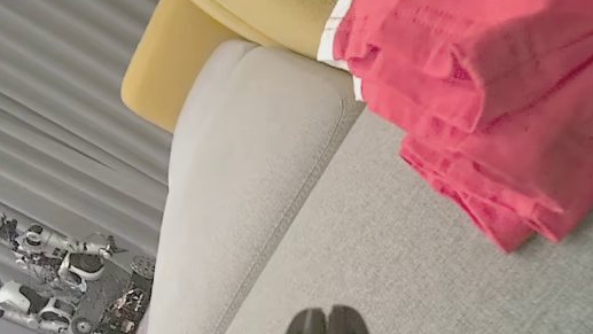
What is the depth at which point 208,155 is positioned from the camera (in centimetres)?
112.3

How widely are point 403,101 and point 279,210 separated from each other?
18.86 inches

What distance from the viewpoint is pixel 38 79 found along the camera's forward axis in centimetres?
365.8

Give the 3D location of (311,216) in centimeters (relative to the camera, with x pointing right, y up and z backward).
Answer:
(1.1, -3.6, -41.4)

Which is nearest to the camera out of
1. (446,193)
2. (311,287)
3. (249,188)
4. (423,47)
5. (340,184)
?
(423,47)

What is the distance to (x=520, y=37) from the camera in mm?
137

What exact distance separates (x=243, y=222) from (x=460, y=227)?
0.483 metres

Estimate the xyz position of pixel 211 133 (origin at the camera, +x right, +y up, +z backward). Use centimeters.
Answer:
(-18.3, 6.8, -127.4)

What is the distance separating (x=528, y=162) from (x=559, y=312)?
0.059m

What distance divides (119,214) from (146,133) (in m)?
0.574

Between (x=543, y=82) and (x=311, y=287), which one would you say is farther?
(x=311, y=287)

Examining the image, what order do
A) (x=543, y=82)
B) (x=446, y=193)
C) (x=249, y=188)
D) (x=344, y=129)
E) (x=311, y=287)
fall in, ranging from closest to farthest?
(x=543, y=82) → (x=446, y=193) → (x=311, y=287) → (x=344, y=129) → (x=249, y=188)

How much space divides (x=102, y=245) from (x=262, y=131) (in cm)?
298.7

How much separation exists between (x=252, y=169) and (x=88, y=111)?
325.2 cm

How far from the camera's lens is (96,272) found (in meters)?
3.497

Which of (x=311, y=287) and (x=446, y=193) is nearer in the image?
(x=446, y=193)

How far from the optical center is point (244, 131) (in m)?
0.927

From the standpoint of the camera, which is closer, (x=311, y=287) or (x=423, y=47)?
(x=423, y=47)

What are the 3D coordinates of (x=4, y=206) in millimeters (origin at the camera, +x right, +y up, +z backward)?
(-1890, -258, -3745)

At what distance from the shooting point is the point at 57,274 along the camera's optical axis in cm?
352.6

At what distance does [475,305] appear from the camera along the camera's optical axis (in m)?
0.202

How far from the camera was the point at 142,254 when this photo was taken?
3667mm

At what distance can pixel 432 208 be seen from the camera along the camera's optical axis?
0.261m
